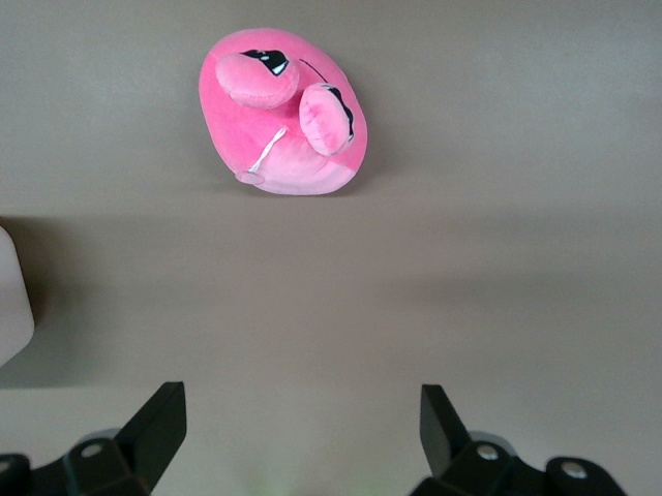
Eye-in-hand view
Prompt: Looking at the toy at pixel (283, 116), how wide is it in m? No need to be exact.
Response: 0.14 m.

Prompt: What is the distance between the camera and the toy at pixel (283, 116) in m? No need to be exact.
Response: 0.34 m.

